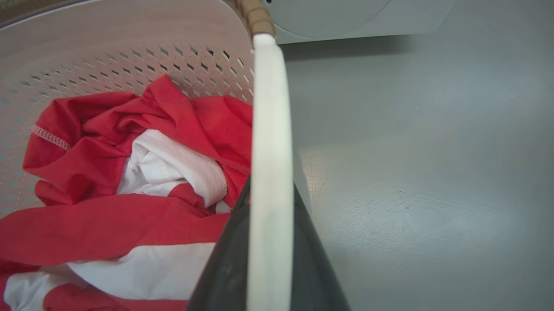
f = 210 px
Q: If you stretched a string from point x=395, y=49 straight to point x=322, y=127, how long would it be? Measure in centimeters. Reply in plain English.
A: Roughly 11.5 centimeters.
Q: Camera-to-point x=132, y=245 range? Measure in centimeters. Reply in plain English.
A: I'd estimate 13.9 centimeters.
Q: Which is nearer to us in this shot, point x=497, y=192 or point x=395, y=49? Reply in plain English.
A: Point x=497, y=192 is closer.
